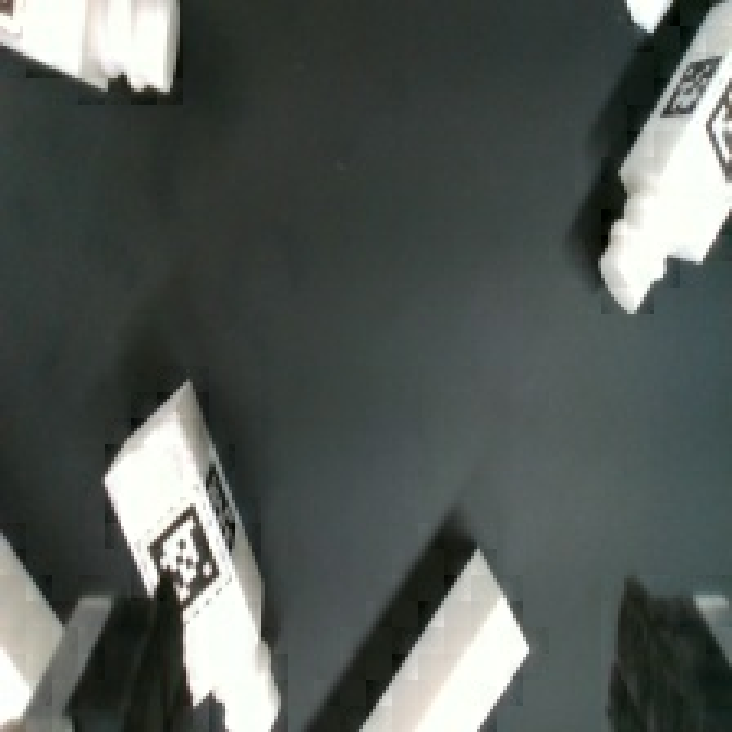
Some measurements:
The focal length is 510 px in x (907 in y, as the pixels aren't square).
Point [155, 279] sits 21 cm from the camera.
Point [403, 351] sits 24 cm from the camera.
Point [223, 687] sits 22 cm from the camera.
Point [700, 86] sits 22 cm from the camera.
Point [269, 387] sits 23 cm from the camera.
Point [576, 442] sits 26 cm from the camera.
